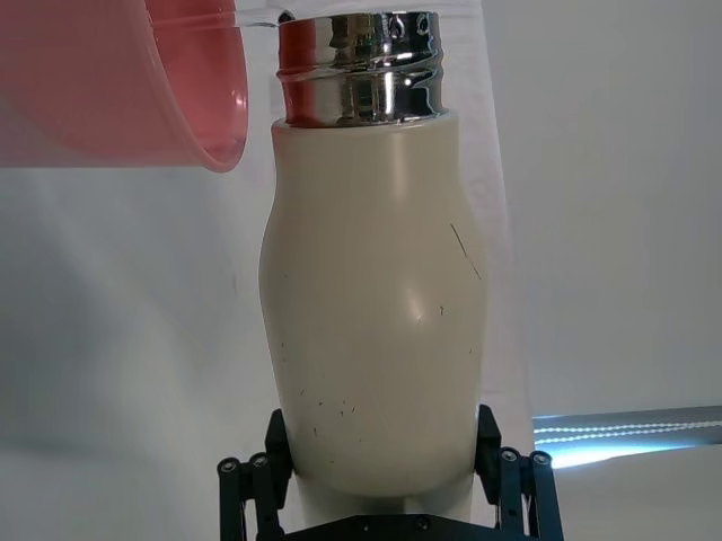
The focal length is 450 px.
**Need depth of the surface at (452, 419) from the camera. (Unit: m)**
~0.134 m.

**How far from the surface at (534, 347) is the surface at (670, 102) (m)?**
~0.430 m.

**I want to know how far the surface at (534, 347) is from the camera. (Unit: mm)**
~750 mm.

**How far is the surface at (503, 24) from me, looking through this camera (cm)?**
~65.1 cm.

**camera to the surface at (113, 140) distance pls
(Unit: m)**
~0.092 m.

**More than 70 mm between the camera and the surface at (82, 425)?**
Yes.

